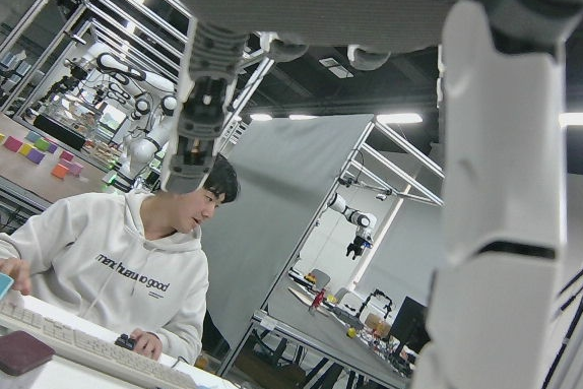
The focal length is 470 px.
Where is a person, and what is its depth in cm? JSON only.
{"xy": [121, 262], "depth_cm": 133.1}
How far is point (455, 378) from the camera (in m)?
0.089
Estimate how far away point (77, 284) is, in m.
1.269
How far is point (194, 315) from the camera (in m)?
1.469
